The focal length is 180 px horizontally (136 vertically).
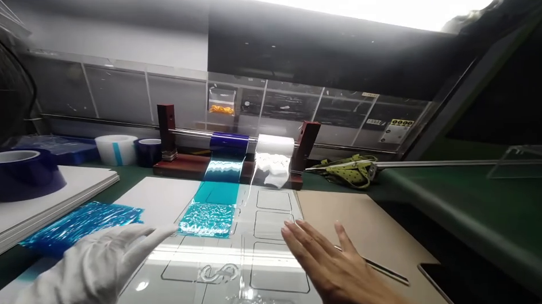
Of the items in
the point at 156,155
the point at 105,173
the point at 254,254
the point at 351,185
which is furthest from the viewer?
the point at 351,185

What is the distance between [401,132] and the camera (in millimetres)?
825

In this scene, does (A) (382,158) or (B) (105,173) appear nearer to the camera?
(B) (105,173)

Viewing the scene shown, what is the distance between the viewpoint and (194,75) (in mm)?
649

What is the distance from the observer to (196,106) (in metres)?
1.267

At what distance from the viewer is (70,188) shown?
1.581ft

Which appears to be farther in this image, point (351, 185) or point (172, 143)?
point (351, 185)

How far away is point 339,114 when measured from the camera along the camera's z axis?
0.760m

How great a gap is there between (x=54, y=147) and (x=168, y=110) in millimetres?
484

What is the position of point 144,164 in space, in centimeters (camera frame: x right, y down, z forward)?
(-50.9, 6.4, 69.1)

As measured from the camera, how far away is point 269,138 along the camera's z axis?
0.644 meters

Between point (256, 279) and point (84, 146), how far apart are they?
0.845 metres

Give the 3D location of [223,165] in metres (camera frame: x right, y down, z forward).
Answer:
(-0.174, 0.066, 0.643)

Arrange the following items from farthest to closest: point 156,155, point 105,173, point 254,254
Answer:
point 156,155, point 105,173, point 254,254

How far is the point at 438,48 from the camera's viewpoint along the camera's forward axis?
0.649 m

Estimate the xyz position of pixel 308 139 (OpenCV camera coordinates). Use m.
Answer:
(0.136, -0.058, 0.657)

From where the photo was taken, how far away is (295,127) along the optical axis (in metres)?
0.852

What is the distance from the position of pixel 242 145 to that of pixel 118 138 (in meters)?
0.502

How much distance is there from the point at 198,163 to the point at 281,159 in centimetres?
32.4

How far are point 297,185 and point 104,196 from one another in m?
0.633

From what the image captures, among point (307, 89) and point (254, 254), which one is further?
point (307, 89)

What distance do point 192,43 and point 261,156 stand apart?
0.566m

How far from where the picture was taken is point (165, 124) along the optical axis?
604 millimetres
